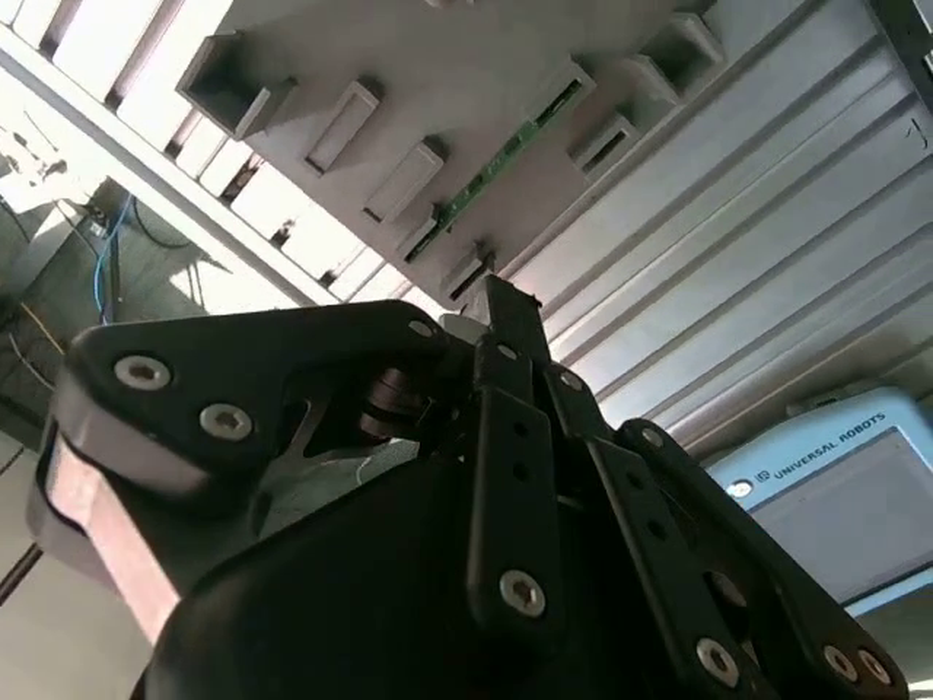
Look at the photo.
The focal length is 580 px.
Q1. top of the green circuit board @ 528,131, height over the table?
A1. 2.3 cm

